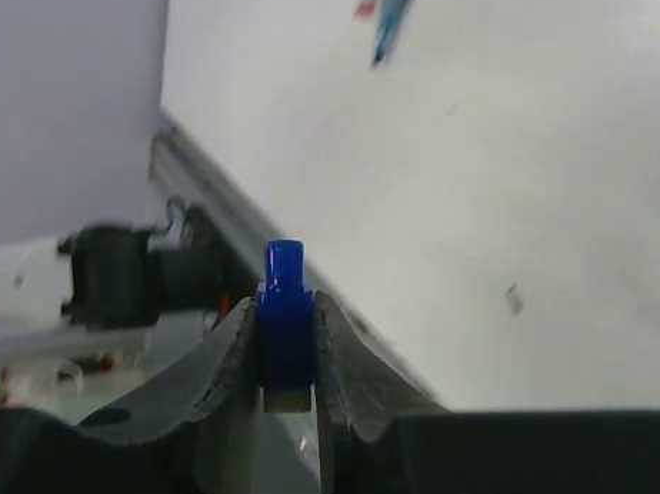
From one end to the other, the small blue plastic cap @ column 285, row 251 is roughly 1.3 centimetres.
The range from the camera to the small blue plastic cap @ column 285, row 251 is 13.7 centimetres.
